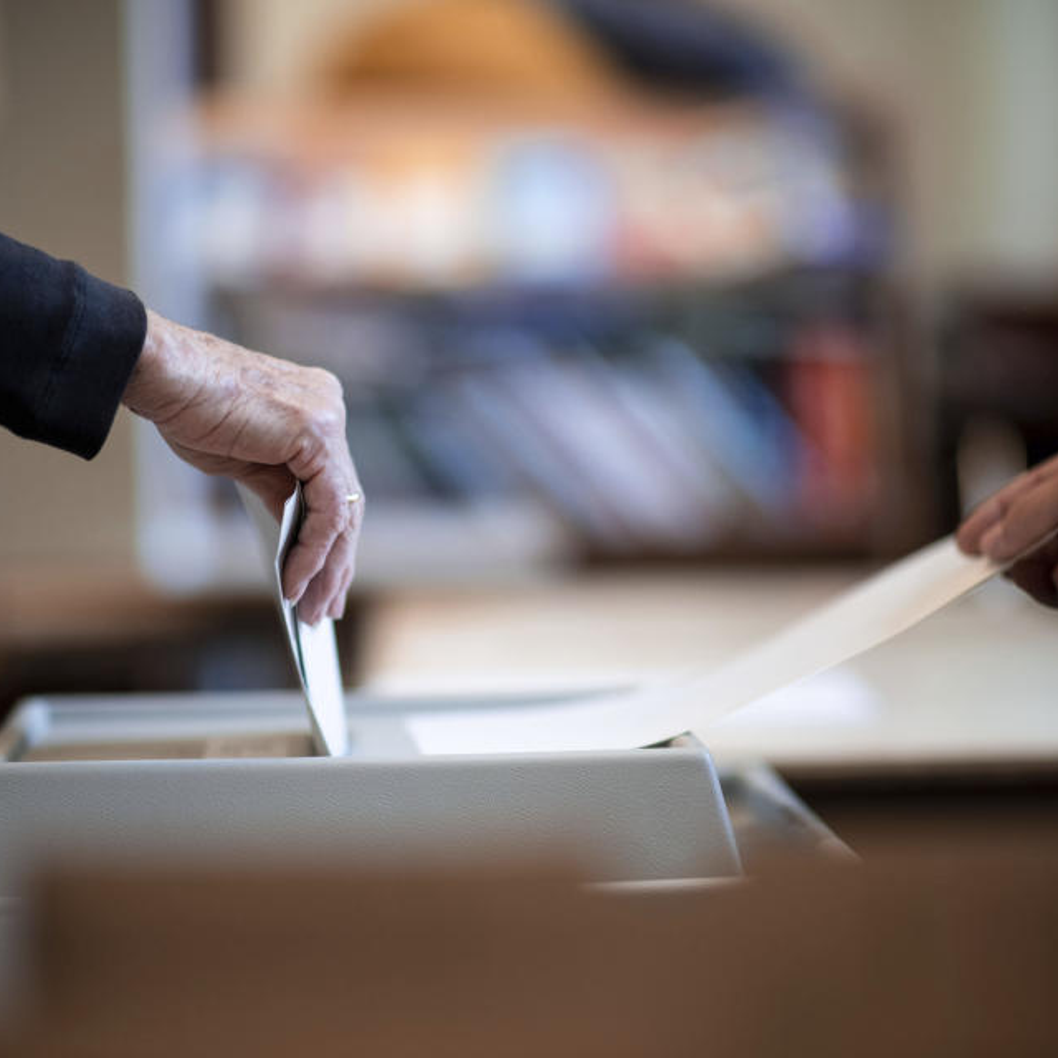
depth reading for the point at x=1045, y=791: 40.8 inches
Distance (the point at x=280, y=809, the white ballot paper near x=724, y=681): 8.0 inches
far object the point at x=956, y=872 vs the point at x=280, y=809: the point at x=280, y=809
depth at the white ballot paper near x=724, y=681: 31.9 inches
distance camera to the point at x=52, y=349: 28.4 inches
